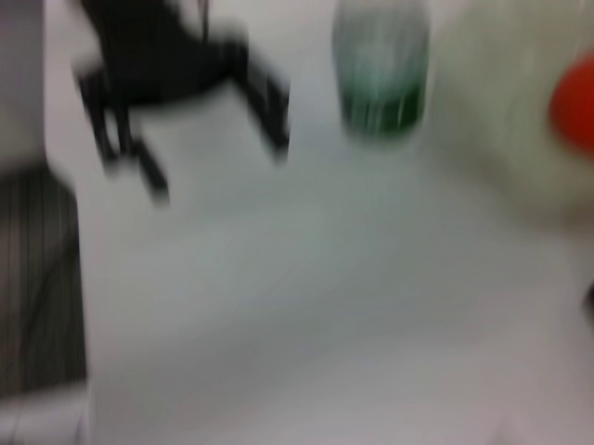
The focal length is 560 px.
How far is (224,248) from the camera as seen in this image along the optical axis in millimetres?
387

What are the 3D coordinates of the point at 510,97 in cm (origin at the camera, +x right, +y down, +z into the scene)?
(15.0, -9.1, 41.0)

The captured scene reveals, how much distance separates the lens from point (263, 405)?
33.3 centimetres

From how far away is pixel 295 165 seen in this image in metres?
0.414

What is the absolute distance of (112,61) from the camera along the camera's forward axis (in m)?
0.338

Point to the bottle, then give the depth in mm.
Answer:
[380, 65], 345 mm

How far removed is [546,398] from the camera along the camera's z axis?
309 mm

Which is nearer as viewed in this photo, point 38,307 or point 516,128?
point 516,128

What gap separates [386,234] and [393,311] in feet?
0.181

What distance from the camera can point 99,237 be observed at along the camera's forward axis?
41.0 centimetres

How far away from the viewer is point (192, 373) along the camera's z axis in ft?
1.145

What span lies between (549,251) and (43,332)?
109.9cm

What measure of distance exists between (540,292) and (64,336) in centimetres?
105.8

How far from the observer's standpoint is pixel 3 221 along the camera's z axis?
4.367 ft

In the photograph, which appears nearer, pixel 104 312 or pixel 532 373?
pixel 532 373

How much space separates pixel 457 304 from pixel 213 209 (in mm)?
180

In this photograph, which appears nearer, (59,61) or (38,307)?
(59,61)

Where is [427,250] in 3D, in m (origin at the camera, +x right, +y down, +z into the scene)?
(0.080, 0.017, 0.363)
